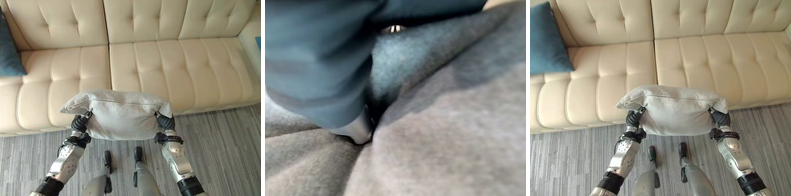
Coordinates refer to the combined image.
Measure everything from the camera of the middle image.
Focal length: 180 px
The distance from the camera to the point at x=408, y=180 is 75mm.
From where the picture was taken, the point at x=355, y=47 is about 70mm away.
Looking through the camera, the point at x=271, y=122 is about 89mm away.
